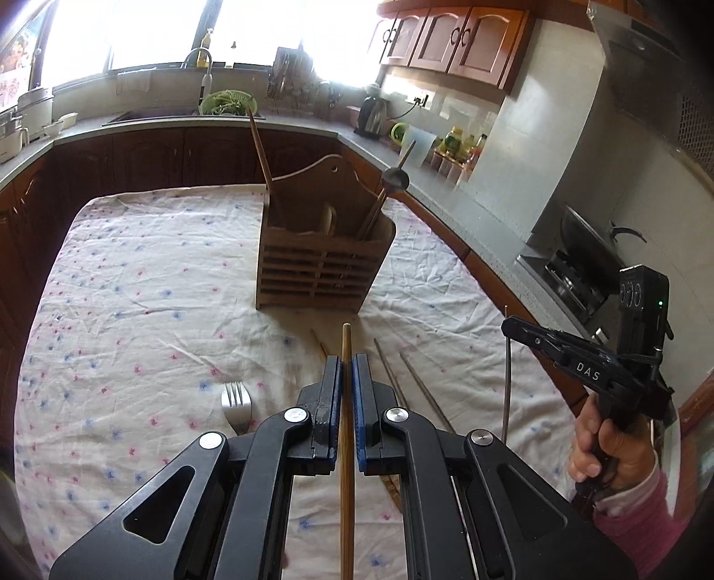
Operator: Depth order question: does the surface at (326, 421) come after the surface at (278, 357) going away from the camera?
A) No
B) Yes
Robot: A)
Operator: Please determine how far apart the surface at (169, 155) and the surface at (278, 357) are.
A) 161.8 centimetres
B) 82.3 centimetres
C) 58.7 centimetres
D) 115.4 centimetres
Robot: D)
Operator: Let me know the depth of the surface at (512, 238).
A) 73.5 centimetres
B) 40.9 centimetres
Robot: A)
Operator: Find the distance between the surface at (548, 209) and the camera.
A) 128.7 centimetres
B) 19.2 centimetres
C) 36.1 centimetres
D) 68.2 centimetres
Robot: D)
Operator: camera to the surface at (293, 192) distance pls
A) 30.3 centimetres
B) 66.2 centimetres
C) 316.0 centimetres
D) 144.6 centimetres
Robot: A)
Operator: Give me the range from the camera to the surface at (169, 155).
A) 182.7 centimetres
B) 65.8 centimetres
C) 130.0 centimetres
D) 92.5 centimetres
Robot: D)
Operator: How far do you reckon the surface at (512, 238) is from the surface at (293, 192)?
A) 103.9 centimetres
B) 73.4 centimetres
C) 51.8 centimetres
D) 147.3 centimetres
Robot: B)
